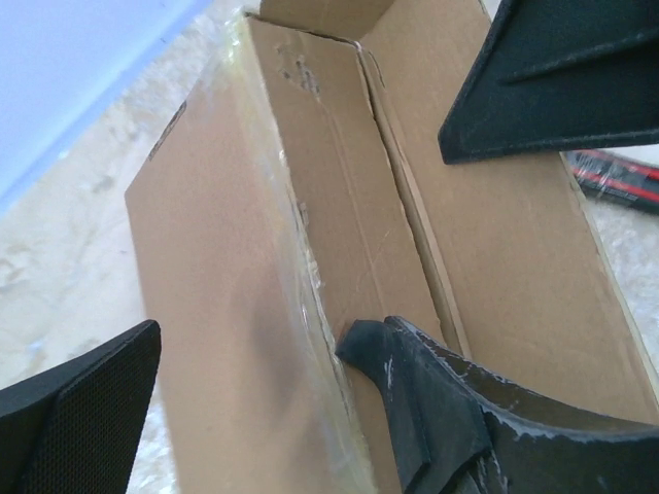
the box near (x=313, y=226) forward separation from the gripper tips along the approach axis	2.7 cm
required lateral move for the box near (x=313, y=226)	Right
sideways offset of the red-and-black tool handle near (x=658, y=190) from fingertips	Right by 25.9 cm
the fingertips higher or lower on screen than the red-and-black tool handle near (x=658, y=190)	Lower
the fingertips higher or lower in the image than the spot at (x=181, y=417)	Higher
